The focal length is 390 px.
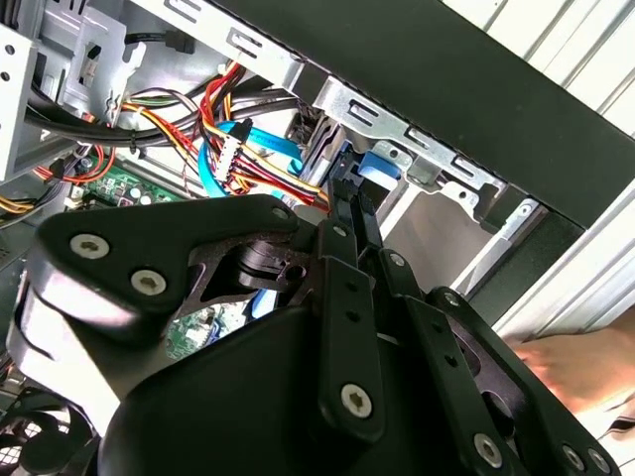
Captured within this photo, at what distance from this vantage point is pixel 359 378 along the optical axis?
69 mm

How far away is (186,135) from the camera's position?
9.69 inches

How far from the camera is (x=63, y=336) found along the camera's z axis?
2.65 inches

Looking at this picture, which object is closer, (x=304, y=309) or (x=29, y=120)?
(x=304, y=309)

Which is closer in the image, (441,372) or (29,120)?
(441,372)

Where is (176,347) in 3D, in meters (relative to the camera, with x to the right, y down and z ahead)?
(-0.143, 0.114, 0.399)

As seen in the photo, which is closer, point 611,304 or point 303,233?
point 303,233

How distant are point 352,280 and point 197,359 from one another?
4.2 cm

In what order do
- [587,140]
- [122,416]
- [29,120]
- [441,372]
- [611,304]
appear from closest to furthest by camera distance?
[122,416], [441,372], [587,140], [29,120], [611,304]

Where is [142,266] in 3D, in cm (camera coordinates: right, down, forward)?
(-3.2, 0.6, 7.2)

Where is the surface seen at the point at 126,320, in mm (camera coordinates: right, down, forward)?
(-32, 14, 65)

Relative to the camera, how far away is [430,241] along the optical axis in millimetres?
264

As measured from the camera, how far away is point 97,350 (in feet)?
0.216

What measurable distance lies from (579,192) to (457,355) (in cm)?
10.5

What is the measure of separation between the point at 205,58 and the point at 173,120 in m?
0.053

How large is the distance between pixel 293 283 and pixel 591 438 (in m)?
0.081

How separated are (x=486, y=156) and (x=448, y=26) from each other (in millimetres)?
48

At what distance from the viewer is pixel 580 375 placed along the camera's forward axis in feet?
1.267

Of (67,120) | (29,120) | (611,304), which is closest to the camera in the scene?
(29,120)

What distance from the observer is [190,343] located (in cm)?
39.6

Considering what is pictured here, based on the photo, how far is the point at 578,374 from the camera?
0.386m

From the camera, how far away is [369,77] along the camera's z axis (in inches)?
5.24

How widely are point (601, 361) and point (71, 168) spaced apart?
0.520 m
